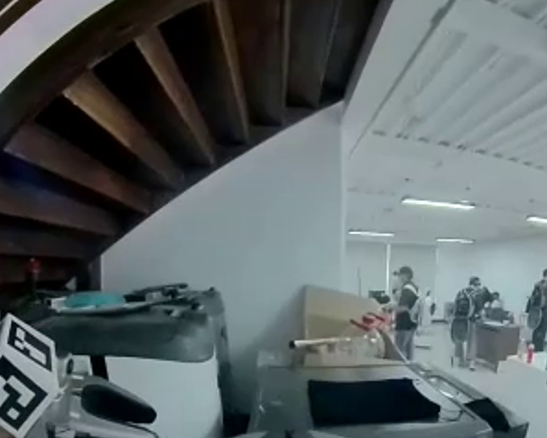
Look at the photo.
### What's the camera's distance to the spot at pixel x=334, y=229? (in feet) Roughly is fine. Leave out the unit.
6

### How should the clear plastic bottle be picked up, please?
Gently, without squeezing it.

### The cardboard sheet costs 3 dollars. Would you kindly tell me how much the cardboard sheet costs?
The cardboard sheet costs 3 dollars.

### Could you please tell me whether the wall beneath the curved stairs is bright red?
No, the wall beneath the curved stairs is a pale white or grey.

### The staircase @ x=135, y=74 is how far from the camera? (in feet) Roughly is fine. Leave out the unit.
3

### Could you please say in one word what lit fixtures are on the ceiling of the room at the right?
Lights

